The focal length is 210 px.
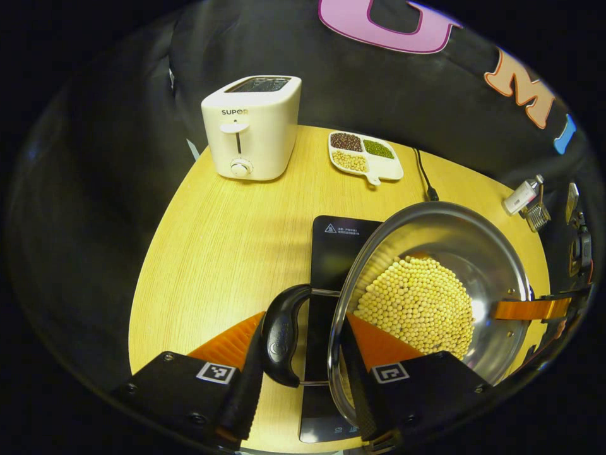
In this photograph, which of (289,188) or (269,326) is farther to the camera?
(289,188)

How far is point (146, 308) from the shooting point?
0.18m

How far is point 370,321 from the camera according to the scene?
0.528 feet

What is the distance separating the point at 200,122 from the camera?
16.60 inches

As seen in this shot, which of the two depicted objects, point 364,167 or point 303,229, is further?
point 364,167

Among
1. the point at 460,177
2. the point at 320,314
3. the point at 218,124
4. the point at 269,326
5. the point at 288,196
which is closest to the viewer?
the point at 269,326

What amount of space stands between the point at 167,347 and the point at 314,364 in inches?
7.07

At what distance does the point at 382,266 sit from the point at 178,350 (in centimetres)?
26.1

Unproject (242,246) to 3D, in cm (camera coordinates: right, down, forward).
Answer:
(-7.9, 2.8, 25.1)

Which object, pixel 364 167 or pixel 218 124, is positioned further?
pixel 364 167

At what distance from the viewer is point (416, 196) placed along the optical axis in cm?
34.7

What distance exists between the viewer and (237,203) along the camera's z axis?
11.27 inches

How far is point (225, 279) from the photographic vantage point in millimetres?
225

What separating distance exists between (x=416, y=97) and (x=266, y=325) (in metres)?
0.52

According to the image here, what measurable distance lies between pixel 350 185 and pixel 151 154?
0.48 metres

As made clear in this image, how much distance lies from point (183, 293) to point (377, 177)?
367mm

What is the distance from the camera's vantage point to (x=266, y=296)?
0.22m

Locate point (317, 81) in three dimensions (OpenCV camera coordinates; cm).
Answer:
(2.9, -35.4, 32.3)

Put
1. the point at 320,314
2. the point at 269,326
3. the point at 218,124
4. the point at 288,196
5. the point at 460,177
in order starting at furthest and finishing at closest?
the point at 460,177 > the point at 288,196 > the point at 218,124 > the point at 320,314 > the point at 269,326

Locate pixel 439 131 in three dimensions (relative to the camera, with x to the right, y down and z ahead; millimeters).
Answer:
(343, -278, 369)

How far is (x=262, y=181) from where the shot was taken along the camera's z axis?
12.43 inches

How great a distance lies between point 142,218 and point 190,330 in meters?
0.40

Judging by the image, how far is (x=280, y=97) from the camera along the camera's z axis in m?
0.20
